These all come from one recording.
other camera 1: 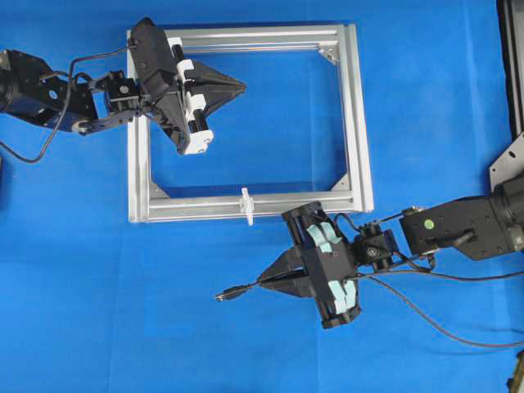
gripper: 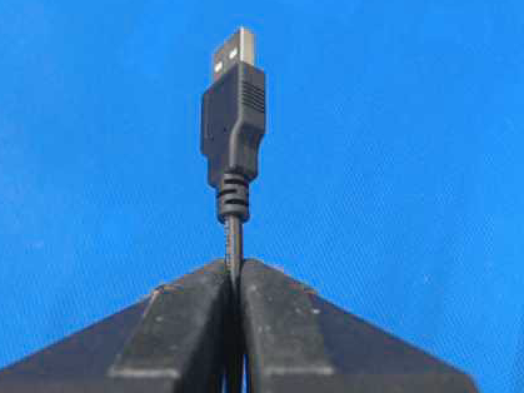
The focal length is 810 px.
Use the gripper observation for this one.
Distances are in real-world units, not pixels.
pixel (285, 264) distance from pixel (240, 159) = 102mm.
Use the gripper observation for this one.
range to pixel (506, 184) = 289mm.
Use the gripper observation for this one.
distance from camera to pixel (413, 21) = 319mm.
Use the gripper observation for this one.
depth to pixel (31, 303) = 245mm.
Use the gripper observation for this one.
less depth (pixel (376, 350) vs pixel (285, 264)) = Pixel (376, 350).
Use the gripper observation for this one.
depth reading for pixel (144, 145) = 277mm.
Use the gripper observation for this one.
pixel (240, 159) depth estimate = 166mm.
